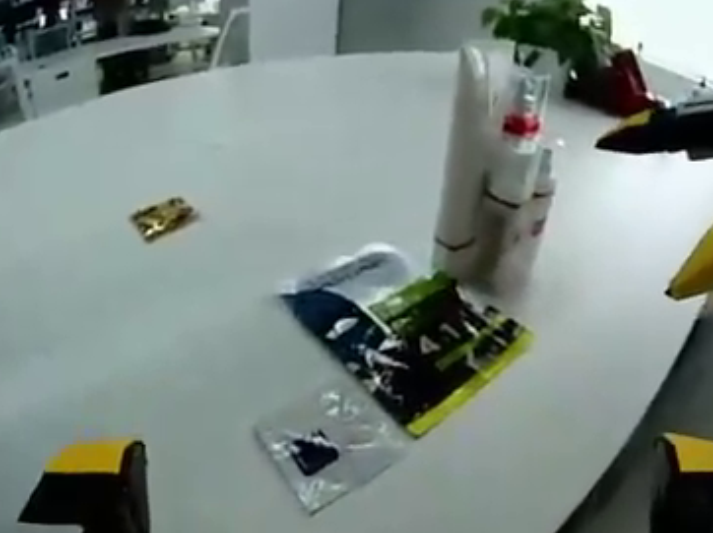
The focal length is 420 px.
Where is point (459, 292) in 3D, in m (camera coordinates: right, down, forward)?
(0.080, 0.020, 0.318)

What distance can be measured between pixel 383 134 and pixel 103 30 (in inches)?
148.46

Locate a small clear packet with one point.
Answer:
(322, 447)

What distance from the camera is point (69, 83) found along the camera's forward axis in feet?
5.481

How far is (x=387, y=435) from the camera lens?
0.731ft

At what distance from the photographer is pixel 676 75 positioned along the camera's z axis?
5.289ft

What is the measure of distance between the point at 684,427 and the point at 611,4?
258.6 cm

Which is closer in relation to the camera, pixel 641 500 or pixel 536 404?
pixel 641 500

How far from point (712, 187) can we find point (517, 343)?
65.6 centimetres

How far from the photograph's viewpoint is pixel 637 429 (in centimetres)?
21.2

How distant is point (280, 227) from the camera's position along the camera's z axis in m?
0.392

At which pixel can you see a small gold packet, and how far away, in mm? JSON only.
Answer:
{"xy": [162, 219], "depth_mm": 401}

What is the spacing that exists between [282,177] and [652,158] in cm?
69.3

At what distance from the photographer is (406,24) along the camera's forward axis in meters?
2.908

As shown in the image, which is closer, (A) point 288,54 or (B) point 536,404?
(B) point 536,404

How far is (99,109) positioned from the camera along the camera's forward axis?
0.762 metres

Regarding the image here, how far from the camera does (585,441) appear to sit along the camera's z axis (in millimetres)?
211

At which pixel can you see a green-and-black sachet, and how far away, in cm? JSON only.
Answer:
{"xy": [434, 349], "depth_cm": 27.3}

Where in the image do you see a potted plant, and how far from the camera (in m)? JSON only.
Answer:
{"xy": [548, 22], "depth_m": 0.818}

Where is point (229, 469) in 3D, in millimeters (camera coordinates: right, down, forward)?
(-72, 110, 202)

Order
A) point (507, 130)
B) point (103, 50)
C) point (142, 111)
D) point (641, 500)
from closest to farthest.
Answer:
1. point (641, 500)
2. point (507, 130)
3. point (142, 111)
4. point (103, 50)

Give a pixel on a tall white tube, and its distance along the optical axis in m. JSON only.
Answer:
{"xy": [465, 160], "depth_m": 0.272}

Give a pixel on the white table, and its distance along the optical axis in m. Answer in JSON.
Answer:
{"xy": [115, 335], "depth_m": 0.272}
